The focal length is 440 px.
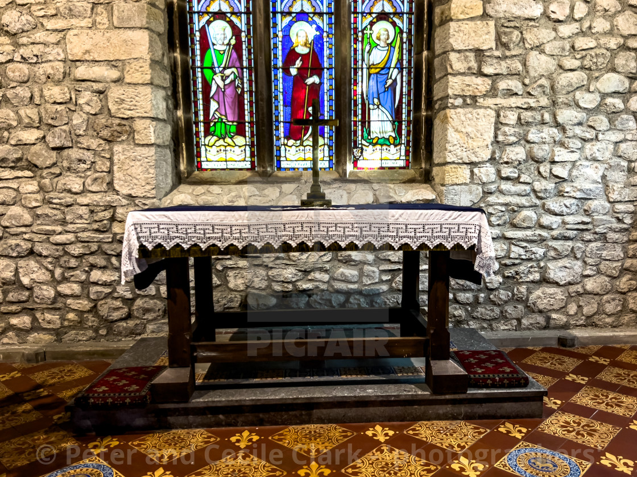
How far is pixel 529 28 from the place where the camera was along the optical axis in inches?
130

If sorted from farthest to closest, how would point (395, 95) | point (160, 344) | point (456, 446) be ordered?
point (395, 95), point (160, 344), point (456, 446)

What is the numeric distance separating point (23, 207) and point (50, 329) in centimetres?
95

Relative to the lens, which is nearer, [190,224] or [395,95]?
[190,224]

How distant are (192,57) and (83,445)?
2.89m

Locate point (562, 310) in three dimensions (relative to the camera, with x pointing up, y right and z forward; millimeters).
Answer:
(-590, 1988, 3607)

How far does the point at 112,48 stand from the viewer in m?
3.16

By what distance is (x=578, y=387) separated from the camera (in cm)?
279

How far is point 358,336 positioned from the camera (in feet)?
9.78

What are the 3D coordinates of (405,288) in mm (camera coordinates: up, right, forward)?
(-348, 600, 3066)

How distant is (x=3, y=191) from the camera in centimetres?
325

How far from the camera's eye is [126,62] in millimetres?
3176

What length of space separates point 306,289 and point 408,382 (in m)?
1.25

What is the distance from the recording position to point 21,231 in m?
3.29

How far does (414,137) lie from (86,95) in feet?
8.42

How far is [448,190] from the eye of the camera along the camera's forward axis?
11.2 feet

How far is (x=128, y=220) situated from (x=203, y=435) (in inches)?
45.4

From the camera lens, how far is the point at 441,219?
7.51 feet

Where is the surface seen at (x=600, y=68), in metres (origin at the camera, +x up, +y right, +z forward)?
(1.29, 2.14, 3.36)

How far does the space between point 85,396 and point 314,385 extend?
120 cm

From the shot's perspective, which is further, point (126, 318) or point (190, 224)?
point (126, 318)

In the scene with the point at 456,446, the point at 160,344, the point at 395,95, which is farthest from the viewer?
the point at 395,95
